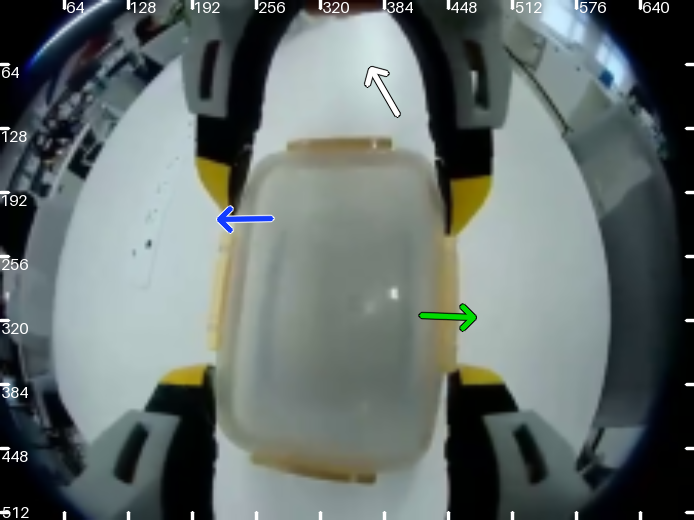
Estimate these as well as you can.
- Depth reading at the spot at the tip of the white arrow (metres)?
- 0.249 metres.
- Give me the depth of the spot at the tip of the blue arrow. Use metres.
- 0.204 metres.
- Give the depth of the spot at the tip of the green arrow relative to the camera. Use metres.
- 0.152 metres.
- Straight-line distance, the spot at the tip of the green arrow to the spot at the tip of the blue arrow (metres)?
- 0.245 metres.
